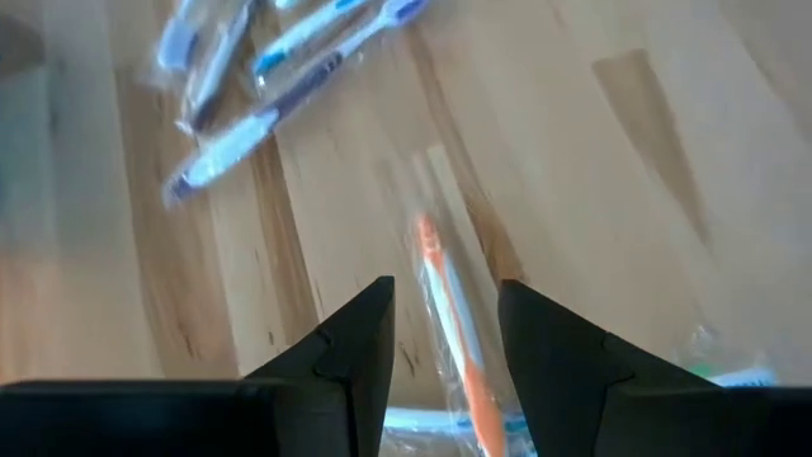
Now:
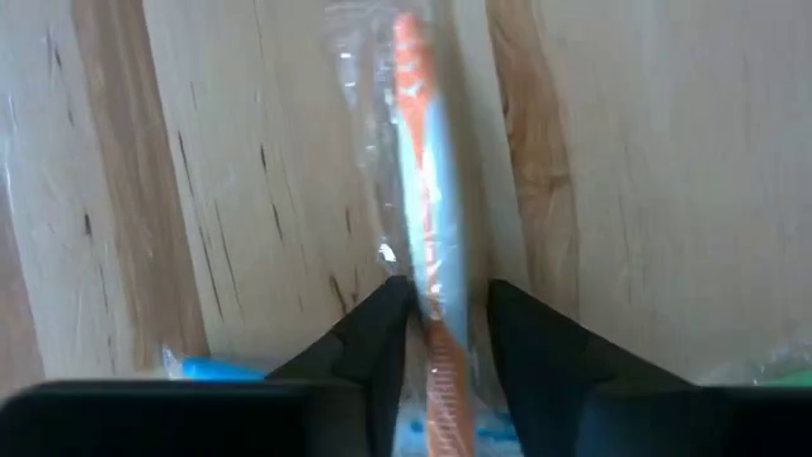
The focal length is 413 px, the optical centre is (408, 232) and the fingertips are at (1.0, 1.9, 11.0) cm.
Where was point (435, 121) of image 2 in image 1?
[446, 260]
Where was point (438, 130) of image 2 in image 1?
[448, 263]
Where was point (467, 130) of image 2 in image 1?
[464, 259]
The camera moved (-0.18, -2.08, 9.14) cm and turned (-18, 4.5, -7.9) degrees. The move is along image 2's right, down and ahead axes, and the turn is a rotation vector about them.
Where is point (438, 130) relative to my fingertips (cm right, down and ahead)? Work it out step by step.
In image 1: (448, 263)
Lens distortion: small
Corrected for the turn = (448, 263) rotated by (18, -4.5, 7.9) degrees = (420, 135)
Shift in x = 420 - 438 = -18 px
Pixels from centre = 420 - 408 = 12 px
Depth = (focal length × move right - pixels from centre × move ahead) / shift = (413 × (-0.18) - 12 × 9.14) / (-18) = (-74.34 - 109.68) / (-18) = -184.02 / (-18) = 10.2 cm
Right of the camera = (x - centre x) × depth / focal length = (438 - 408) × 10.2 / 413 = 0.7 cm
Down from the camera = (y - centre y) × depth / focal length = (130 - 232) × 10.2 / 413 = -2.5 cm
Offset = (right, down, depth) - fingertips = (0.7, -2.5, 10.2) - (1.0, 1.9, 11.0) = (-0.3, -4.4, -0.8) cm
Between the fingers? no
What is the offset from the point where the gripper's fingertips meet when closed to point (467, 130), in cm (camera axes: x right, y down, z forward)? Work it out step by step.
In image 1: (464, 259)
Lens distortion: small
Corrected for the turn = (464, 259) rotated by (18, -4.5, 7.9) degrees = (437, 133)
Shift in x = 437 - 467 = -30 px
Pixels from centre = 437 - 408 = 29 px
Depth = (focal length × move right - pixels from centre × move ahead) / shift = (413 × (-0.18) - 29 × 9.14) / (-30) = (-74.34 - 265.06) / (-30) = -339.4 / (-30) = 11.3 cm
Right of the camera = (x - centre x) × depth / focal length = (467 - 408) × 11.3 / 413 = 1.6 cm
Down from the camera = (y - centre y) × depth / focal length = (130 - 232) × 11.3 / 413 = -2.8 cm
Offset = (right, down, depth) - fingertips = (1.6, -2.8, 11.3) - (1.0, 1.9, 11.0) = (0.6, -4.7, 0.3) cm
Between the fingers? no
